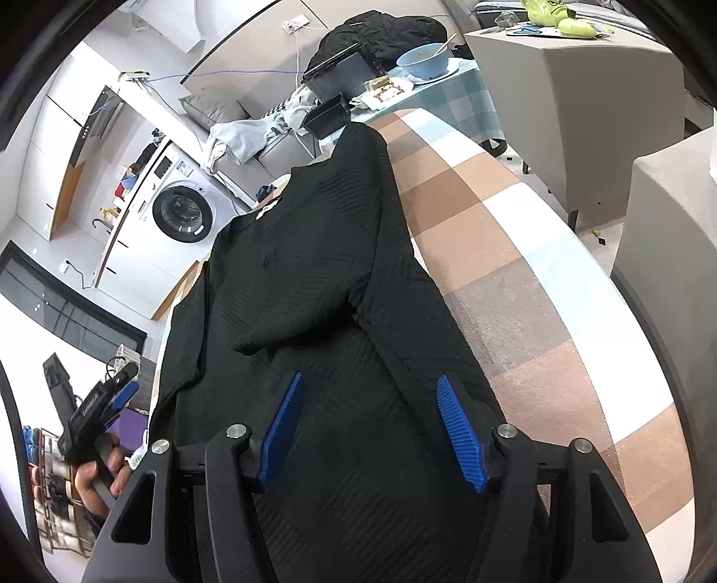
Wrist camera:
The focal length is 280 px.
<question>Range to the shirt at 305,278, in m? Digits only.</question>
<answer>0.267</answer>
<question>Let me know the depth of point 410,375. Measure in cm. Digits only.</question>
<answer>15.7</answer>
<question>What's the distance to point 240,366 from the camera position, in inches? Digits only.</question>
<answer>10.8</answer>
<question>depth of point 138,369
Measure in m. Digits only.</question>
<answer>1.280</answer>
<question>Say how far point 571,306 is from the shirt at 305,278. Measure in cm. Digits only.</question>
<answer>23.1</answer>
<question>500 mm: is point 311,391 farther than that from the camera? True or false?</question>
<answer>False</answer>
